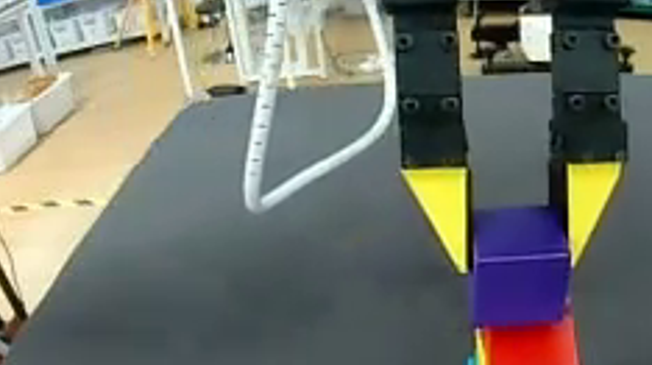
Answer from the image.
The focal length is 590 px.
Input: What's the minimum gripper opening that fits around the purple cube located at (516,246)? Use centimetres.
Output: 3.1 cm.
Input: distance camera the purple cube located at (516,246)
Use centimetres.
Output: 18.6 cm.
